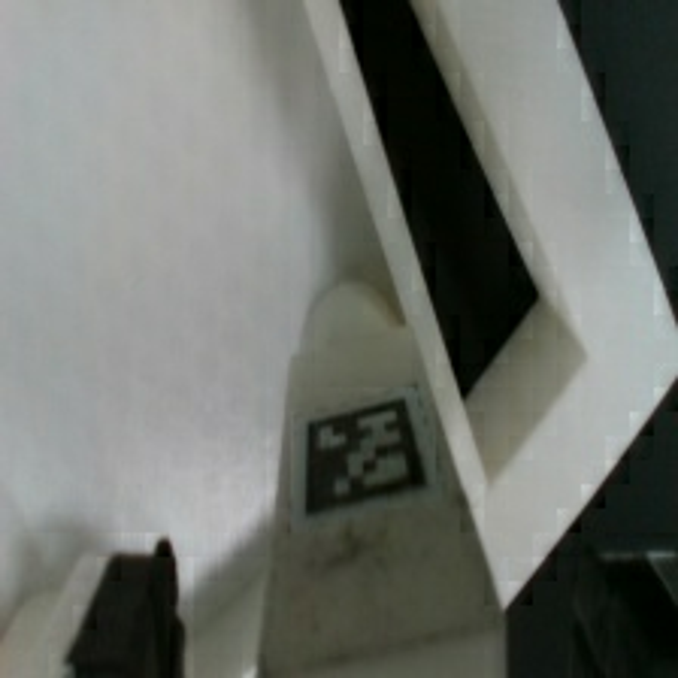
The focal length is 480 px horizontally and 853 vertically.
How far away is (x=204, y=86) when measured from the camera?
0.13 metres

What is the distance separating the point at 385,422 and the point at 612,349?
0.07 metres

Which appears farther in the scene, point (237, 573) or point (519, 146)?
point (237, 573)

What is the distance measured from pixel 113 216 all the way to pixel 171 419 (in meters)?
0.04

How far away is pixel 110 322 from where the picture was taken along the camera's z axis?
0.14 m

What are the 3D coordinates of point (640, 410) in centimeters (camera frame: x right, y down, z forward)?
(7.8, 1.1, 12.6)

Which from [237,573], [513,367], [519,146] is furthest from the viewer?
[237,573]

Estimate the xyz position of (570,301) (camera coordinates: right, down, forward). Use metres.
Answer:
(0.057, -0.005, 0.120)

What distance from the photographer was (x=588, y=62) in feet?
0.45

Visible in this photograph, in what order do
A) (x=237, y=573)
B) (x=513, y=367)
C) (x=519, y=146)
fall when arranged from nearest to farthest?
(x=519, y=146) → (x=513, y=367) → (x=237, y=573)

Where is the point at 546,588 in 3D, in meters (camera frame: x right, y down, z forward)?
(0.071, 0.050, 0.169)

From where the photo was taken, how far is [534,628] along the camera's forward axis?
171 mm

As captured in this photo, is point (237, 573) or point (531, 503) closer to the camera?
point (531, 503)

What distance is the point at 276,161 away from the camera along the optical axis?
0.14m

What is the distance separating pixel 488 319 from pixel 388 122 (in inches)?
1.82

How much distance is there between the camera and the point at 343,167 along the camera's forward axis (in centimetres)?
13.7

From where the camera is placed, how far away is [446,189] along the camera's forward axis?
14.0cm

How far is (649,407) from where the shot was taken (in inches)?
4.96

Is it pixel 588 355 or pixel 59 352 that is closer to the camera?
pixel 588 355

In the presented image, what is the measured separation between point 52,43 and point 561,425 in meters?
0.15

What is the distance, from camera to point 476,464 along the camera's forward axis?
0.13 metres

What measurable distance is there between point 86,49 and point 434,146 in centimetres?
9.6

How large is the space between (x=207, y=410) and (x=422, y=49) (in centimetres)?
8.8
